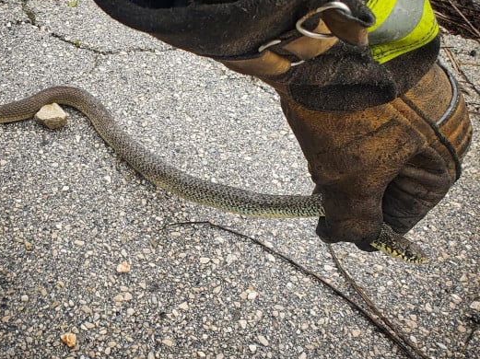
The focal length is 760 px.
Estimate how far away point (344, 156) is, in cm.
73.0
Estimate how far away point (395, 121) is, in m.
0.705
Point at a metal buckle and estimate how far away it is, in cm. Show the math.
Location: (316, 12)
Edge pixels: (300, 32), (345, 4)
Span in pixels = √((345 − 300)² + (32 − 4)²) = 53 px
Real span ≈ 3.8 cm
Depth = focal length × real span ÷ span in pixels = 760 × 3.8 ÷ 53 = 54.5 cm
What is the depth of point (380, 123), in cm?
70.5
